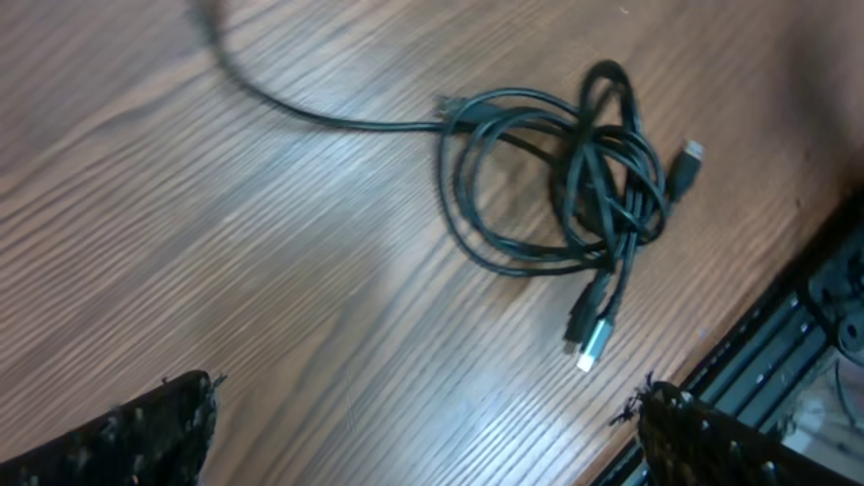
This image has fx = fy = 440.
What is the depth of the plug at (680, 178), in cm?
30.9
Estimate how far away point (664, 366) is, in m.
0.31
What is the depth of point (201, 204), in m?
0.24
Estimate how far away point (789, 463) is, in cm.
6.1
